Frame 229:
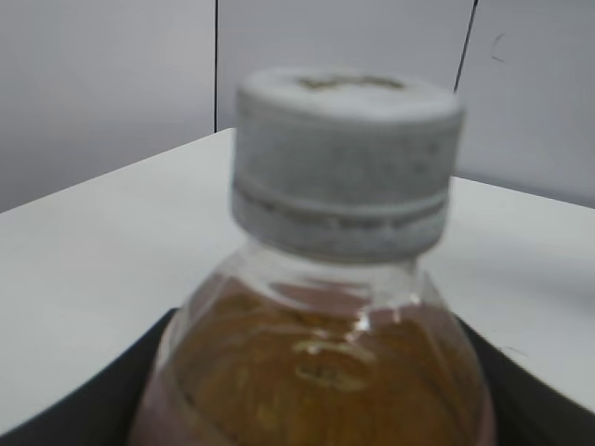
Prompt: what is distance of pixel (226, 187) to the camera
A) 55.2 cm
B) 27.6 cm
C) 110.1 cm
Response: A) 55.2 cm

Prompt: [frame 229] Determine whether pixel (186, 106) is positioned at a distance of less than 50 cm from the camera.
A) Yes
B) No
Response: B) No

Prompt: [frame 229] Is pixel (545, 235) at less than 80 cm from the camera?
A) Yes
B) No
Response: A) Yes

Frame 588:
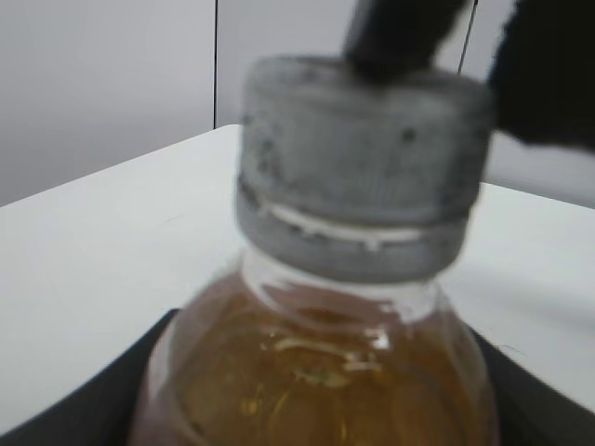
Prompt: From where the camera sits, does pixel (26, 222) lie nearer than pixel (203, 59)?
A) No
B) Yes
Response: B) Yes

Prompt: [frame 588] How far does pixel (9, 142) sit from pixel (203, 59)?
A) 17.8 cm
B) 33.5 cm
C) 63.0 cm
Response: B) 33.5 cm

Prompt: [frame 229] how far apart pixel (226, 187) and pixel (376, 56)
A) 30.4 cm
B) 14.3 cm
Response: A) 30.4 cm

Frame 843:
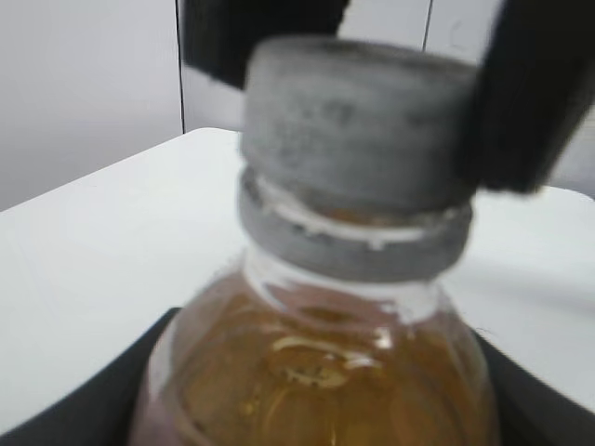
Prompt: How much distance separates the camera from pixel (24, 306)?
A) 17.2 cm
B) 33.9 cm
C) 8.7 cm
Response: B) 33.9 cm

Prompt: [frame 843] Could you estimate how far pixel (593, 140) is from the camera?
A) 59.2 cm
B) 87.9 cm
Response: A) 59.2 cm

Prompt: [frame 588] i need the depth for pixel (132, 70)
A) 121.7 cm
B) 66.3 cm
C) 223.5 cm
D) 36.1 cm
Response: B) 66.3 cm

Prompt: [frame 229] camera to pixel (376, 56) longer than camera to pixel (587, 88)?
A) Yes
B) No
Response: A) Yes

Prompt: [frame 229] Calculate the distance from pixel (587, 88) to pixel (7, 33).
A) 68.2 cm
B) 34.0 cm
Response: A) 68.2 cm

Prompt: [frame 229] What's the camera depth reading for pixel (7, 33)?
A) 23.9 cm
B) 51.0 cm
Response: B) 51.0 cm

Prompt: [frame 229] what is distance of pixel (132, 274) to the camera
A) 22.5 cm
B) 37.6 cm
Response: B) 37.6 cm

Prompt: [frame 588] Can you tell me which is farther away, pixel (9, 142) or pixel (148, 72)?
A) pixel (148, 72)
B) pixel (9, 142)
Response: A) pixel (148, 72)

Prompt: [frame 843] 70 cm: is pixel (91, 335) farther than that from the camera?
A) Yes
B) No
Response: B) No

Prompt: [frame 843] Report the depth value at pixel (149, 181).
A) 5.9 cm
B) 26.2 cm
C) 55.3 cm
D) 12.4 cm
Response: C) 55.3 cm

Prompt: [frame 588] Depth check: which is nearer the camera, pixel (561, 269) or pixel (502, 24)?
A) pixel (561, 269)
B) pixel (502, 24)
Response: A) pixel (561, 269)

